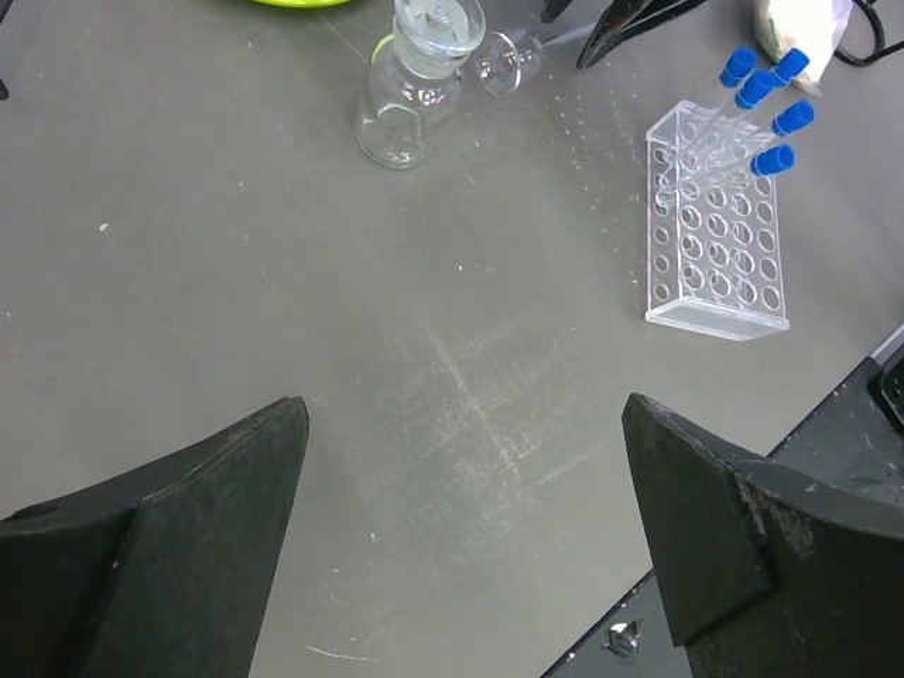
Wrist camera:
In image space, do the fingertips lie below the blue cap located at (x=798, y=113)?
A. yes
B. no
A

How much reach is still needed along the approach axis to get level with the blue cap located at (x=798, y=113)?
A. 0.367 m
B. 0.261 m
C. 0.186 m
C

